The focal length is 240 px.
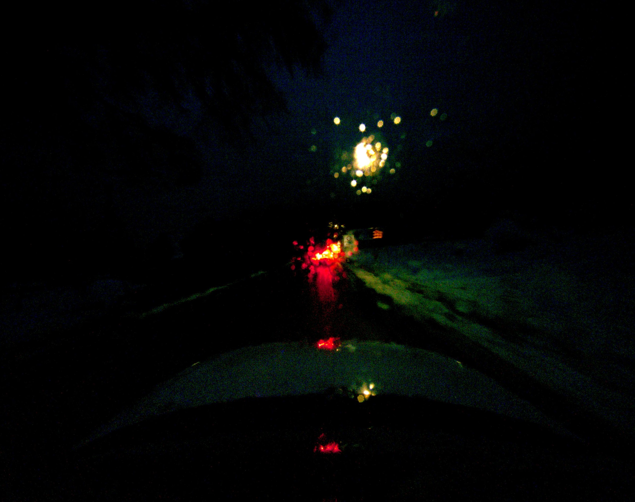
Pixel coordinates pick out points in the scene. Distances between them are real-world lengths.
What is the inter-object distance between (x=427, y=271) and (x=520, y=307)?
956cm

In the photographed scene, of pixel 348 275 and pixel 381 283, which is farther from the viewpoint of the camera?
pixel 348 275

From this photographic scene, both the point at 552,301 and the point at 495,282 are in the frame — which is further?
the point at 495,282

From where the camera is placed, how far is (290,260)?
45562 mm

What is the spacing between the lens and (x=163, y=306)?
9106 millimetres

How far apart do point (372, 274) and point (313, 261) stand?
12.8 m

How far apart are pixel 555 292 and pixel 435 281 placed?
4935 millimetres

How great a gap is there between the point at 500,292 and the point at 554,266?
254 inches

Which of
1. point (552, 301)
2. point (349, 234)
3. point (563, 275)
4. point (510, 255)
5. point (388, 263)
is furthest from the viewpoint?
point (349, 234)

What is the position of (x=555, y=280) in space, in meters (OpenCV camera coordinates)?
(9.24, 1.19, 9.41)

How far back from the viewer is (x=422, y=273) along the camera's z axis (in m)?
15.4

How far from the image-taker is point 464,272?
13.6 meters

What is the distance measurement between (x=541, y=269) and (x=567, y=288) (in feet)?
15.0

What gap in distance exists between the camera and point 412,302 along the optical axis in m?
6.89

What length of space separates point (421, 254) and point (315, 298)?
90.6 ft

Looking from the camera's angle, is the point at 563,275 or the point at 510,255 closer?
the point at 563,275

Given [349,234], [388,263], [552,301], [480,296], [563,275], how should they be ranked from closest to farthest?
[552,301]
[480,296]
[563,275]
[388,263]
[349,234]

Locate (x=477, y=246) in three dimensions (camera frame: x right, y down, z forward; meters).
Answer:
(20.51, -0.37, 31.33)

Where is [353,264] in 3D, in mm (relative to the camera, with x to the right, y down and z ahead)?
(3169, 1486, 23607)

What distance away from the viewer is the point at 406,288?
8.75 m

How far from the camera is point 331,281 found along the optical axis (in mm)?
12241

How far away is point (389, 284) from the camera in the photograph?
9.89m

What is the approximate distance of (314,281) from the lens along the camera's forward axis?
1231 centimetres
